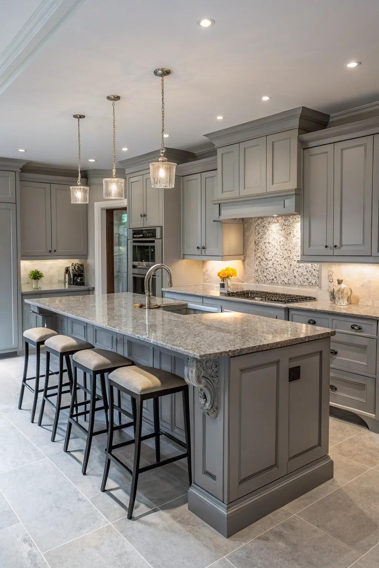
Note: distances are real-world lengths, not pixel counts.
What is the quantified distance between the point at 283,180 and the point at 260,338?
2.21 metres

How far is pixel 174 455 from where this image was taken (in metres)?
3.03

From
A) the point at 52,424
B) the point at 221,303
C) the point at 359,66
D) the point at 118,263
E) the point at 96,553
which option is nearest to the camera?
the point at 96,553

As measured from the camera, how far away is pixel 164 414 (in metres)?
3.10

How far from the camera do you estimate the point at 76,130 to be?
4535 millimetres

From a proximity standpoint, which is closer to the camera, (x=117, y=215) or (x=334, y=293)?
(x=334, y=293)

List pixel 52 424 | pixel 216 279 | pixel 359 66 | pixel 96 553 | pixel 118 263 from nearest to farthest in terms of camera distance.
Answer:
pixel 96 553, pixel 359 66, pixel 52 424, pixel 216 279, pixel 118 263

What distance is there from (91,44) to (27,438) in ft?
9.35

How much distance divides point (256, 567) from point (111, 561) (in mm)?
674

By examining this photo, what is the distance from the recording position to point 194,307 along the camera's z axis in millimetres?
5125

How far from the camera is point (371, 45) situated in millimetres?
2678

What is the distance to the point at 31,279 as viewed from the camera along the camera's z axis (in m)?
6.62

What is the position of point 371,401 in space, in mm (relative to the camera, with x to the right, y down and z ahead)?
(1471, 951, 3480)

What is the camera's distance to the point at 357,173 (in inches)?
145

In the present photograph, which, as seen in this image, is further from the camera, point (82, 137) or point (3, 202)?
point (3, 202)

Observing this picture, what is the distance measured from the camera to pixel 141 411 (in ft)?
7.69

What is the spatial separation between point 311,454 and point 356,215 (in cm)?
207

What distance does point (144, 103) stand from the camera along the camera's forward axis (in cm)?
368

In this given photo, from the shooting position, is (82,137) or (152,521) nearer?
(152,521)

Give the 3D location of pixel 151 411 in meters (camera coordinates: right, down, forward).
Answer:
(-0.29, 0.97, 3.28)

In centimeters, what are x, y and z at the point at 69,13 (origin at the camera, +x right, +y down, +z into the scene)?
(-65, -147, 234)

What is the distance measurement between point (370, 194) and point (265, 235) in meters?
1.58

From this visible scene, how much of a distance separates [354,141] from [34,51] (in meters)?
2.58
